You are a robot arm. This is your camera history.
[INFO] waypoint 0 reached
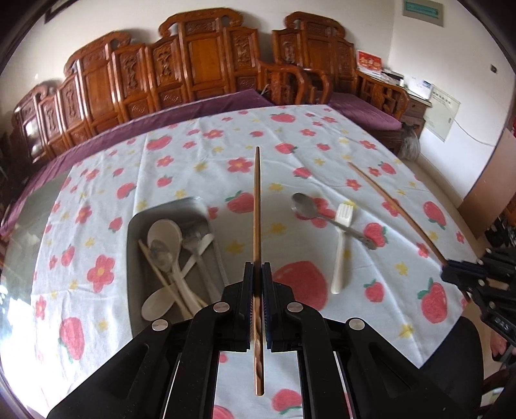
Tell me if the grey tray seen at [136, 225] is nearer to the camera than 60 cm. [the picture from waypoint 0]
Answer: Yes.
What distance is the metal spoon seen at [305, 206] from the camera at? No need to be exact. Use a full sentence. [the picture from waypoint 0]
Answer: The metal spoon seen at [305, 206] has a depth from the camera of 32 cm.
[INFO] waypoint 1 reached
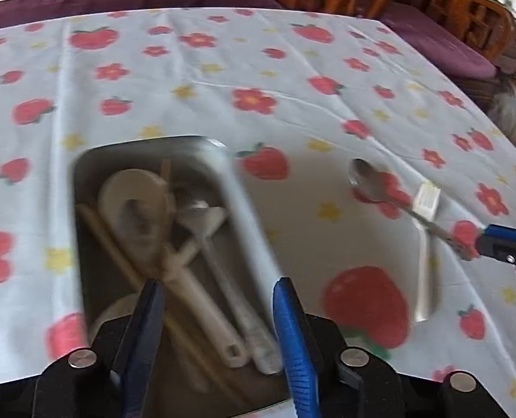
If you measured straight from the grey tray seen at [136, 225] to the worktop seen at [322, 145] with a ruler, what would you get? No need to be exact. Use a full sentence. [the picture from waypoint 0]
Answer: The worktop seen at [322, 145] lies at a distance from the grey tray seen at [136, 225] of about 45 cm.
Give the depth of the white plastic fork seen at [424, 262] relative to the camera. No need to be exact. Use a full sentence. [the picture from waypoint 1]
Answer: The distance from the camera to the white plastic fork seen at [424, 262] is 32 cm.
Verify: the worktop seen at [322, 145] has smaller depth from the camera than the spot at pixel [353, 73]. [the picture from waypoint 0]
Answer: Yes.
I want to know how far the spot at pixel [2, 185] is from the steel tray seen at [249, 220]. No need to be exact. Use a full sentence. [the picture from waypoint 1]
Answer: The steel tray seen at [249, 220] lies at a distance from the spot at pixel [2, 185] of about 23 cm.
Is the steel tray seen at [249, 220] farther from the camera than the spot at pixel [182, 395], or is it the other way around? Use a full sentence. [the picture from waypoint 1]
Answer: Of the steel tray seen at [249, 220] and the spot at pixel [182, 395], the more distant from the viewpoint is the steel tray seen at [249, 220].
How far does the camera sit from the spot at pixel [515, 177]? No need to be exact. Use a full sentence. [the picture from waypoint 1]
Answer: Measured from the camera, the spot at pixel [515, 177] is 46 cm away.
